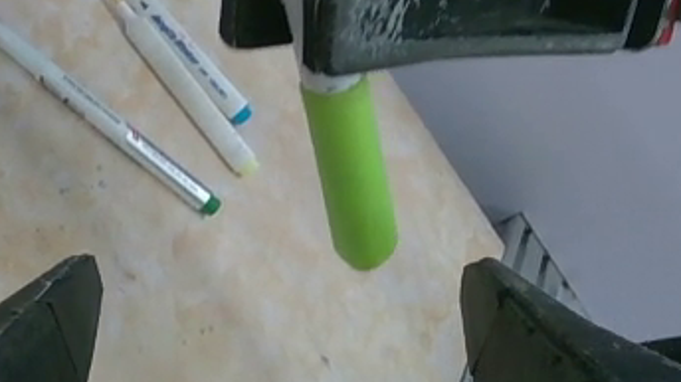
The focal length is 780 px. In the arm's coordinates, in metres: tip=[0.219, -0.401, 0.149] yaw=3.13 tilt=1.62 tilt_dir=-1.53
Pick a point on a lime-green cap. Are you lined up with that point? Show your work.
Lime-green cap: at (343, 135)
Spot straight below the gripper: (282, 276)
Gap right in the picture ≈ -0.017 m, after correcting for the viewing angle (in raw pixels, the point is right of the landing spot)
Gap up in the picture ≈ 0.003 m
Picture right, in the arm's axes = (cos(yaw), sin(yaw)) = (cos(3.13), sin(3.13)) = (-1.000, 0.012)
Picture up, in the arm's axes = (-sin(yaw), cos(yaw)) = (-0.012, -1.000)
Move = gap right × picture right + gap up × picture up = -0.017 × (-1.000, 0.012) + 0.003 × (-0.012, -1.000) = (0.017, -0.003) m
Goal = tip + move = (0.219, -0.401) + (0.017, -0.003) = (0.236, -0.404) m
Length of the move = √(0.017² + (-0.003)²) = 0.017 m
Lined up (within 0.02 m)? 0.017 < 0.02, so yes
